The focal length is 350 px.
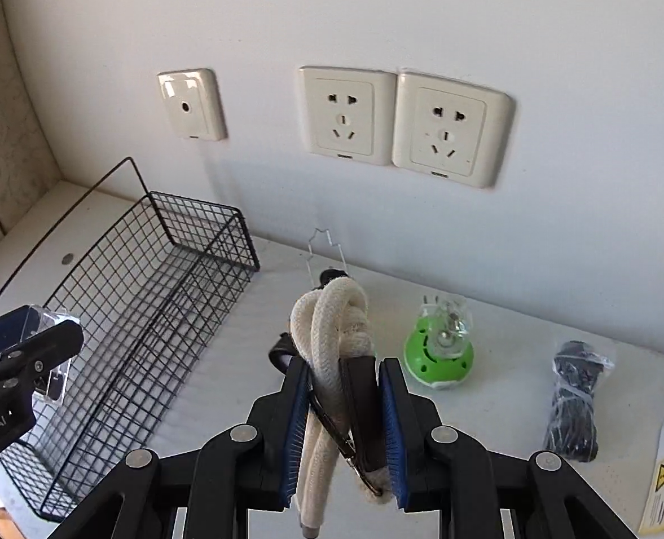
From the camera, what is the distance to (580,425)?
20.8 centimetres

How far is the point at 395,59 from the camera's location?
22.0 centimetres

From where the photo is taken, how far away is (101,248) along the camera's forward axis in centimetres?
44.7

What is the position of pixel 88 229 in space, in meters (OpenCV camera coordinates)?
(-0.408, -0.070, 0.478)

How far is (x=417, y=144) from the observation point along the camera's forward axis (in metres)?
0.26

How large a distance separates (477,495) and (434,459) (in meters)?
0.02

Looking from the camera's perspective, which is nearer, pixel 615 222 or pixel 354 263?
pixel 615 222

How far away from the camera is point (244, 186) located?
1.279 feet

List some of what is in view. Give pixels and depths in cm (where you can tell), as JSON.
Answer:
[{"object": "clear dome", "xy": [438, 350]}, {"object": "basket", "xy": [145, 300], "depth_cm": 38.2}, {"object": "bagged black cable", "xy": [576, 401]}, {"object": "white counter", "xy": [501, 413], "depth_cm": 26.7}]

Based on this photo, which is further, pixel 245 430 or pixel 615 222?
pixel 615 222

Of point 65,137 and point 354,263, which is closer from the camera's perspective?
point 354,263

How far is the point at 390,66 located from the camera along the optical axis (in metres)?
0.23

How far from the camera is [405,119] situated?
248mm

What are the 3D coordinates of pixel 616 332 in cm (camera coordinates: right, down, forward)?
(32.0, 6.8, 29.2)

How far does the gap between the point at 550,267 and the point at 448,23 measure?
0.768 feet

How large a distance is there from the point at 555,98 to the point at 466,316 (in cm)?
17.8

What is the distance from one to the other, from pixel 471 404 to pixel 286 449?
10.08 inches

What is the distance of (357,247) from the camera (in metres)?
0.39
